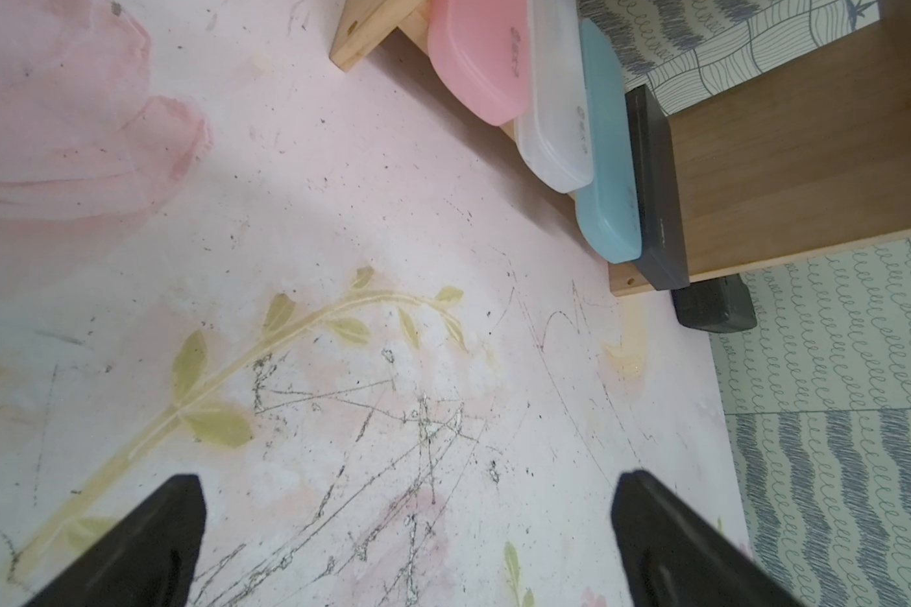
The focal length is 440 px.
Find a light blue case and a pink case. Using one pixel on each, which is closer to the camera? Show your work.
Light blue case: pixel (609, 226), depth ≈ 31.5 cm
Pink case: pixel (479, 5), depth ≈ 25.5 cm
Compare the depths: 25.5 < 31.5
Answer: pink case
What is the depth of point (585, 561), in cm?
33.1
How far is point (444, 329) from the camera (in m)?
0.290
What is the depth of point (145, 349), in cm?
17.2
